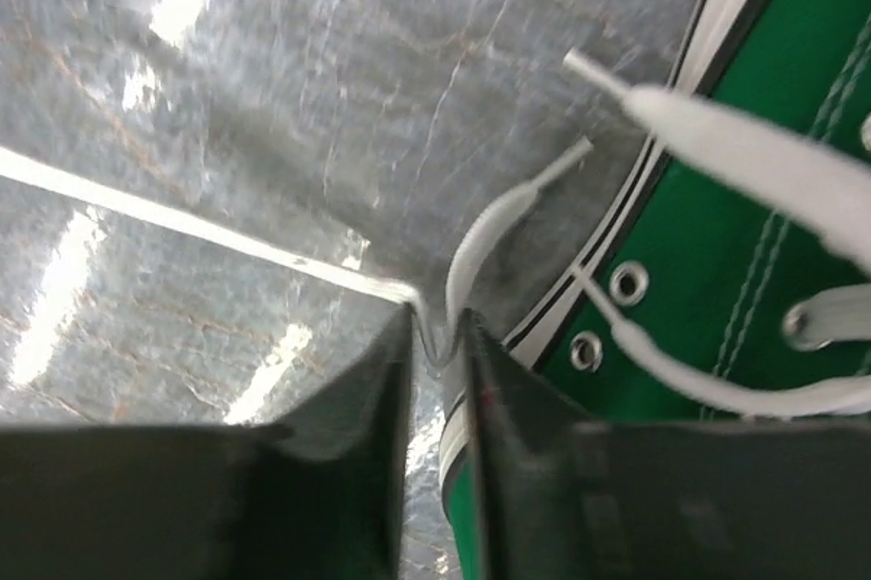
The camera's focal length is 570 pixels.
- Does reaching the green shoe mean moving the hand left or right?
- Right
